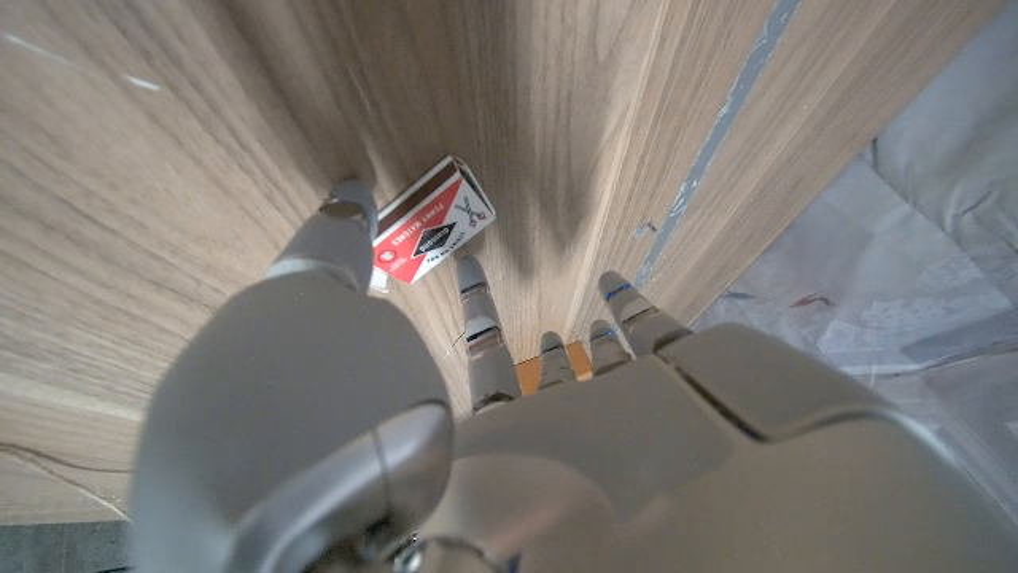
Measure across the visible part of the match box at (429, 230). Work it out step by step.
Actual size ≈ 3.5 cm
Edge pixels: (400, 193), (449, 255)
Size in pixels = √((449 - 400)² + (255 - 193)²) = 79 px
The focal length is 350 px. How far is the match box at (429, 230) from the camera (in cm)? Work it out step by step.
Depth = focal length · actual size / size in pixels = 350 · 3.5 / 79 = 15.5 cm
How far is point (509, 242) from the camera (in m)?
0.209
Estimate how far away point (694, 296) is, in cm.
53.2
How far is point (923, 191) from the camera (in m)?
0.334
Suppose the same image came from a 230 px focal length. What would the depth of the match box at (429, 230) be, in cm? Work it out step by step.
Depth = focal length · actual size / size in pixels = 230 · 3.5 / 79 = 10.2 cm
